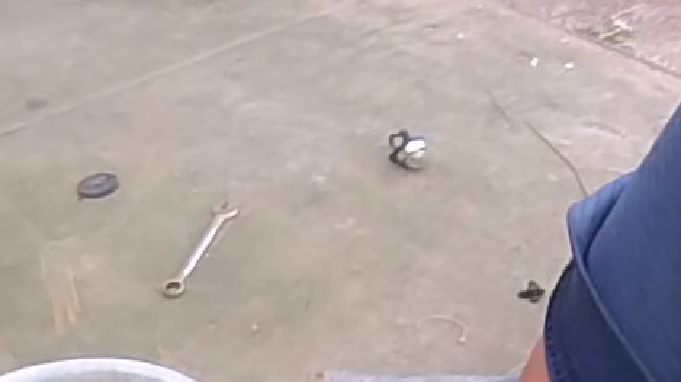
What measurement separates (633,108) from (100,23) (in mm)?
974

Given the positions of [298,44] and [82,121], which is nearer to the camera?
[82,121]

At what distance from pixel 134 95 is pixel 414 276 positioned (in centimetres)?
59.7

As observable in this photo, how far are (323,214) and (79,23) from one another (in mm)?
773

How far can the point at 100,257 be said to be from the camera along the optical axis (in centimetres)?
113.2

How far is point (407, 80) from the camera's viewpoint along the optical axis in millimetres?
1478

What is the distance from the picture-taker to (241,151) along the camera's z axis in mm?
1282

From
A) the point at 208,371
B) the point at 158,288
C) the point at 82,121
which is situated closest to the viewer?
the point at 208,371

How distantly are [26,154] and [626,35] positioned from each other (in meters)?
1.05

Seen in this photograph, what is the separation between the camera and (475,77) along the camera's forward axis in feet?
4.86

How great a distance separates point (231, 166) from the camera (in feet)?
4.11

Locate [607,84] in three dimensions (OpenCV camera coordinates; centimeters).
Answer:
(43.4, -17.2, 145.1)

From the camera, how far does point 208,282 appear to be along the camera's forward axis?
107.4cm

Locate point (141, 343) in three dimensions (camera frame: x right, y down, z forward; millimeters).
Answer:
(-228, 175, 1015)

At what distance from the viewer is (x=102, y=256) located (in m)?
1.13

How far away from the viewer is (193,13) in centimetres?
173.6

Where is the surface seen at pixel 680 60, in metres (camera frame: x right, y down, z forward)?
(0.581, -0.223, 1.527)

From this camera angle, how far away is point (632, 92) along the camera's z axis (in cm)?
142.6

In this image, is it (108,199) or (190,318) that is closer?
(190,318)

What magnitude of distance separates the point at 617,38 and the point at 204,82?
29.39 inches

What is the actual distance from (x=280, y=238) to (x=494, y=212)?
28.9cm

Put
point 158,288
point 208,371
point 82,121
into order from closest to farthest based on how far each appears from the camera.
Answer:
point 208,371 → point 158,288 → point 82,121

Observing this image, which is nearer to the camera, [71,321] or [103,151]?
[71,321]
